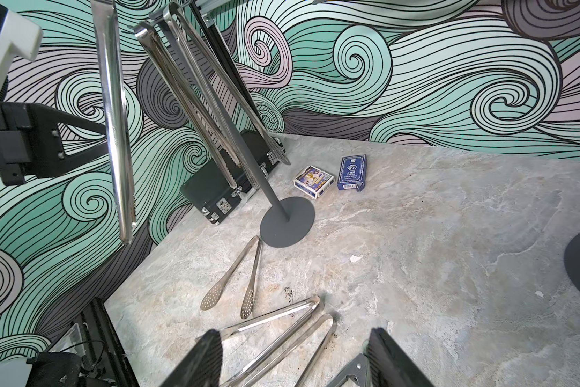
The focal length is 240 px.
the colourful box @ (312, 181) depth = 23.9 inches
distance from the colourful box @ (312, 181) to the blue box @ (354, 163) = 4.4 inches
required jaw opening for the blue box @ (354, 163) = 2.5 inches
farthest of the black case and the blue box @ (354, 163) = The black case
